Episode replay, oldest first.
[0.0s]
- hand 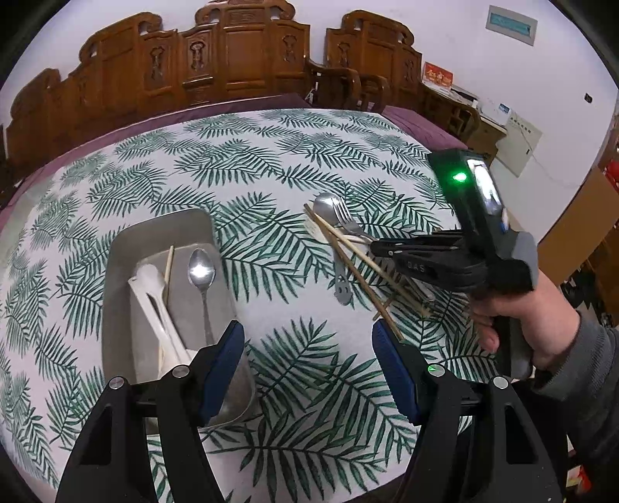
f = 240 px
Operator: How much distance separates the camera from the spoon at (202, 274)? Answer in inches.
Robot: roughly 8.7 in
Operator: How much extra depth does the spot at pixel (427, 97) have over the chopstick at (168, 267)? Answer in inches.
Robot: roughly 35.7 in
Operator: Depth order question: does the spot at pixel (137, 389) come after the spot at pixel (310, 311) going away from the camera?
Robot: no
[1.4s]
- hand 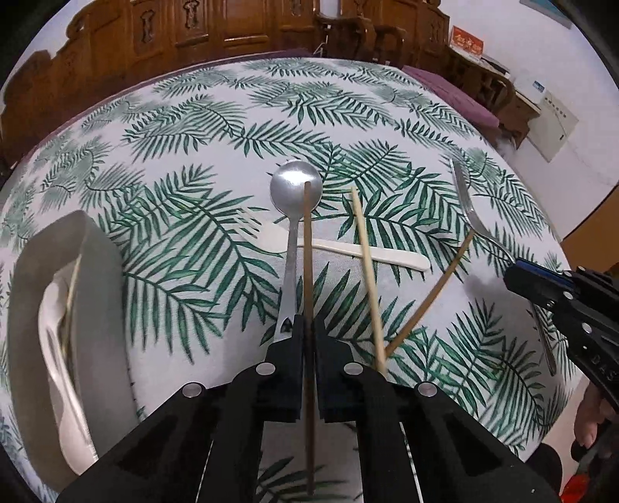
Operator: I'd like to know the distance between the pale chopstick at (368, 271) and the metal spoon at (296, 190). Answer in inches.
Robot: roughly 3.2 in
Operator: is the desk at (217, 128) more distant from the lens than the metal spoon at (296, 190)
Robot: yes
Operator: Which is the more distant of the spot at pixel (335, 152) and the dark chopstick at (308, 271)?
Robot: the spot at pixel (335, 152)
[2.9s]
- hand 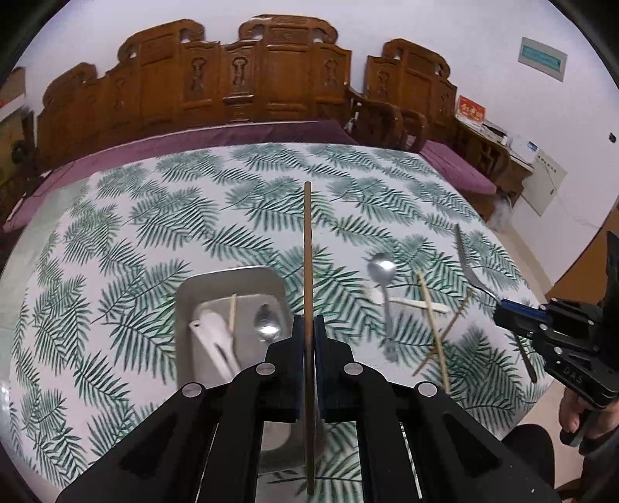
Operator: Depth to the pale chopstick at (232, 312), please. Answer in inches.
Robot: roughly 10.8 in
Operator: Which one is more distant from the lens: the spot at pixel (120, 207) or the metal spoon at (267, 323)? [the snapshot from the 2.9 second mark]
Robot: the spot at pixel (120, 207)
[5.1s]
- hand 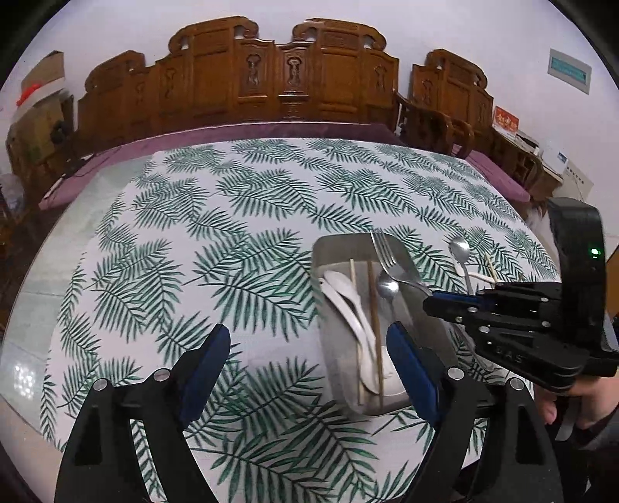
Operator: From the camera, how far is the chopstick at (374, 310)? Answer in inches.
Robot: roughly 11.0 in
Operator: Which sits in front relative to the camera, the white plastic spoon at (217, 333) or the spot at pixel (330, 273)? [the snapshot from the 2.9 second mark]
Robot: the white plastic spoon at (217, 333)
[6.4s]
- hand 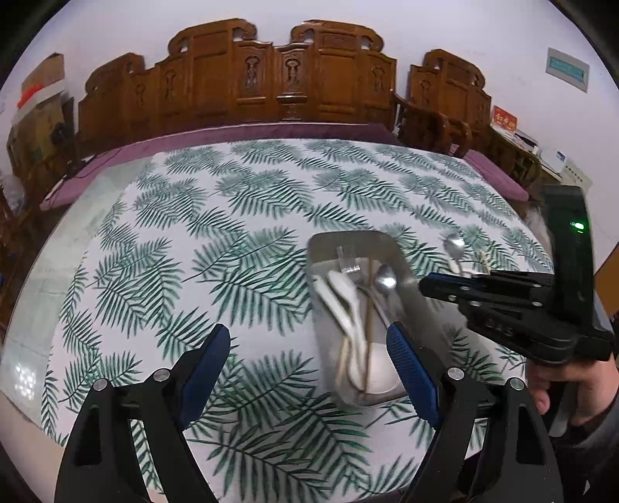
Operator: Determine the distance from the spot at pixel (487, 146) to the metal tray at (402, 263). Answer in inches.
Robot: roughly 66.8 in
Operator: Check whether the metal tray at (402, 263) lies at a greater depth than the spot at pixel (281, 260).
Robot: no
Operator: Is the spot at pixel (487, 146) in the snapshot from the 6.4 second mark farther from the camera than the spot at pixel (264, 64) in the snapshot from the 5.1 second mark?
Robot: yes
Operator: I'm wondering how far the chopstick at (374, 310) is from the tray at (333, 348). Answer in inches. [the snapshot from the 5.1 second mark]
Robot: roughly 2.8 in
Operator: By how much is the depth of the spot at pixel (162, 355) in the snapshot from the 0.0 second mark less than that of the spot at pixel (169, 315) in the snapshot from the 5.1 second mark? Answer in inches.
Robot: 3.2 in
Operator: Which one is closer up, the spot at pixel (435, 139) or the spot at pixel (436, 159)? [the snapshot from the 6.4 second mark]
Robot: the spot at pixel (436, 159)
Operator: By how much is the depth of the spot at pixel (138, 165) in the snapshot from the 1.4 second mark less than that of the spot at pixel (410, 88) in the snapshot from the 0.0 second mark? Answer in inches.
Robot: 38.0 in
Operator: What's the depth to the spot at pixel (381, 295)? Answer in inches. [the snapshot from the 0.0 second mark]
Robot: roughly 10.0 in
